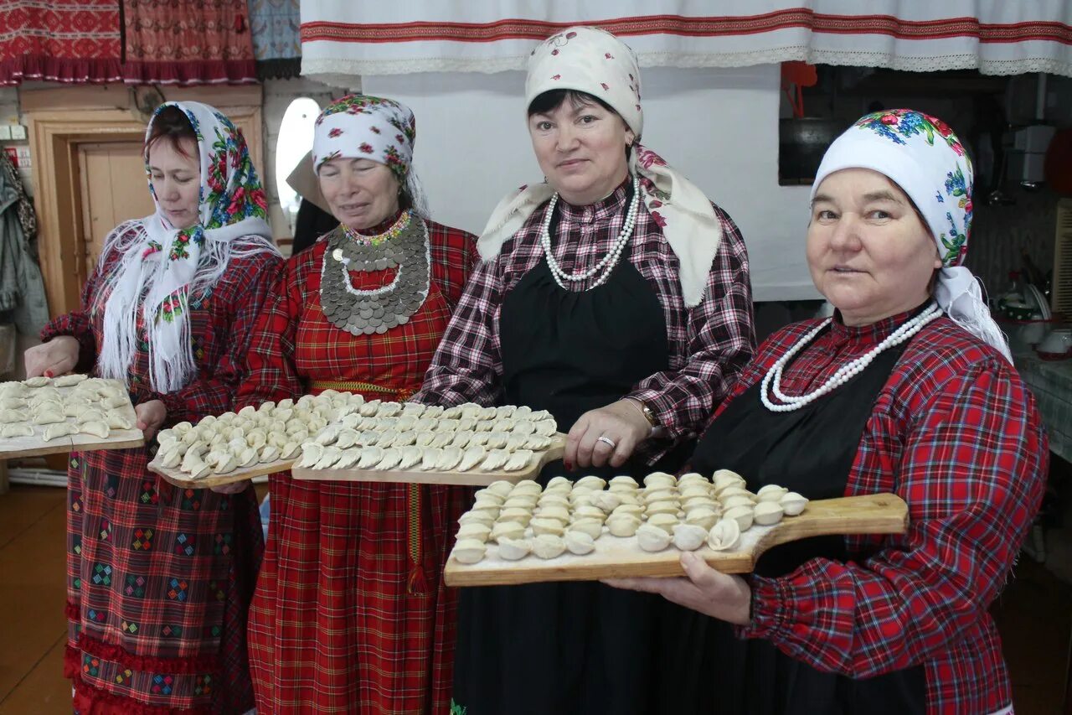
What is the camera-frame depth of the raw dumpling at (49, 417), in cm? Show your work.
Edge pixels: (32, 421), (65, 416)
True span across the line of sight ≈ 7.1 cm
Span in the image = √((65 − 32)² + (421 − 416)²) = 33 px
Focal length ≈ 850 px
Distance = focal length × true span ÷ span in the image = 850 × 7.1 ÷ 33 = 182.9 cm
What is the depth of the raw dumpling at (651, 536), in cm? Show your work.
Edge pixels: (636, 537), (671, 537)
True span across the line of sight ≈ 4.3 cm
Span in the image = 671 − 636 = 35 px
Distance = focal length × true span ÷ span in the image = 850 × 4.3 ÷ 35 = 104.4 cm
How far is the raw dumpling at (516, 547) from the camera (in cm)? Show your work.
Edge pixels: (497, 548), (531, 548)
True span across the line of sight ≈ 4.2 cm
Span in the image = 531 − 497 = 34 px
Distance = focal length × true span ÷ span in the image = 850 × 4.2 ÷ 34 = 105.0 cm
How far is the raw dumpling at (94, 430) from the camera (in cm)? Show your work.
Edge pixels: (79, 424), (110, 432)
True span across the line of sight ≈ 6.3 cm
Span in the image = √((110 − 79)² + (432 − 424)²) = 32 px
Distance = focal length × true span ÷ span in the image = 850 × 6.3 ÷ 32 = 167.3 cm
